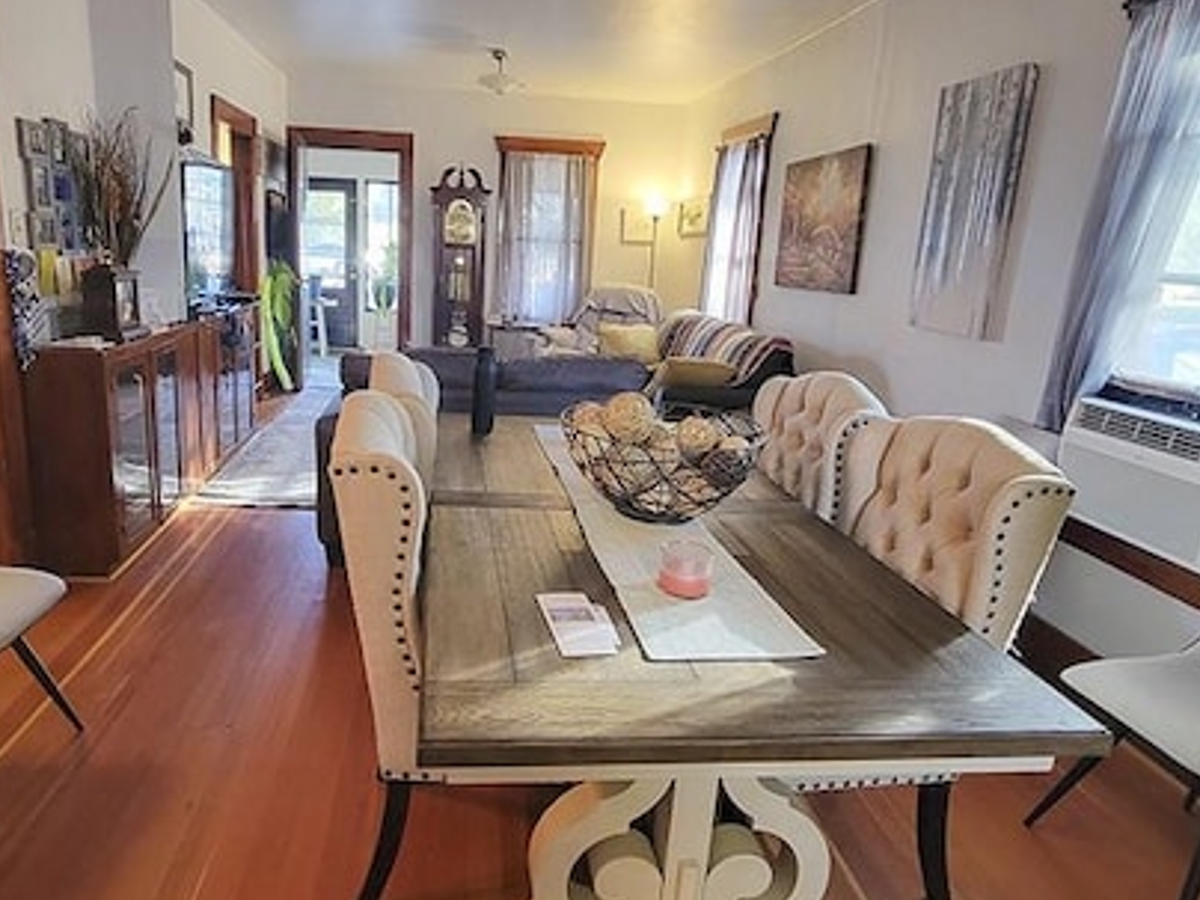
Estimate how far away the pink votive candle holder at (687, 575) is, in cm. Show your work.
Edges: (683, 543), (684, 601)
Real size ≈ 10.6 cm
Size in the image = √((684 − 683)² + (601 − 543)²) = 58 px
Focal length ≈ 810 px
Distance from the camera = focal length × real size / size in the image = 810 × 10.6 / 58 = 148.0 cm
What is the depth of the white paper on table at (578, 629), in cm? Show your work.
Edges: (537, 595), (618, 654)
Real size ≈ 16.7 cm
Size in the image = √((618 − 537)² + (654 − 595)²) = 100 px
Distance from the camera = focal length × real size / size in the image = 810 × 16.7 / 100 = 135.3 cm
